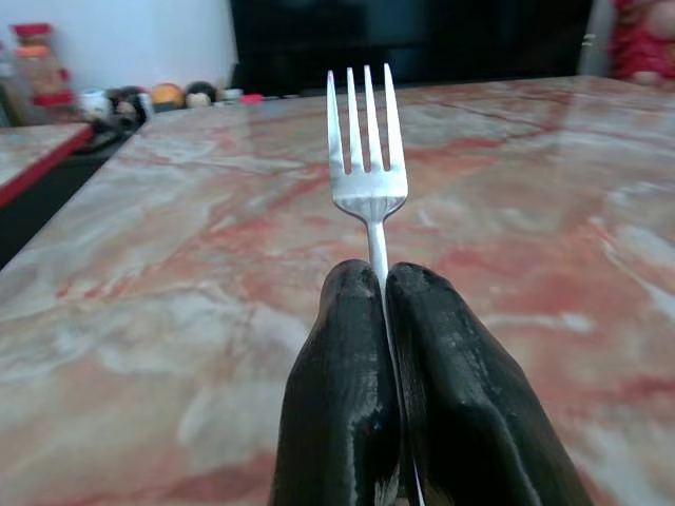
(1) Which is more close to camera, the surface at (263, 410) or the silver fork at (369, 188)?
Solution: silver fork at (369, 188)
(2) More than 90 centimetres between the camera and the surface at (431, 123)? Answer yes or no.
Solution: no
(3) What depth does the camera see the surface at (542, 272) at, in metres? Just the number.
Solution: 0.280
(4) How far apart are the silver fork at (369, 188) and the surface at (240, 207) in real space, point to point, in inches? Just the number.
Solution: 11.5
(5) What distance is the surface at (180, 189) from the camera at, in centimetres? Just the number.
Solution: 45.6
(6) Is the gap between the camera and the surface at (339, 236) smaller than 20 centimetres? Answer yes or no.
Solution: no
